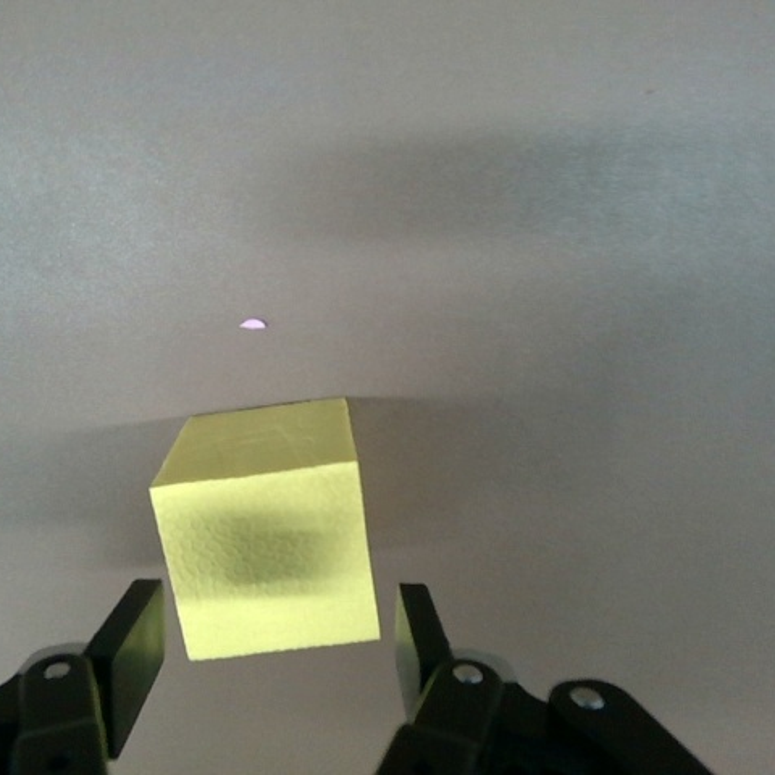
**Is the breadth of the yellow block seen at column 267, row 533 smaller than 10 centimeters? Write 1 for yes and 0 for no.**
1

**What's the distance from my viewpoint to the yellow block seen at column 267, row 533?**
18.3 centimeters

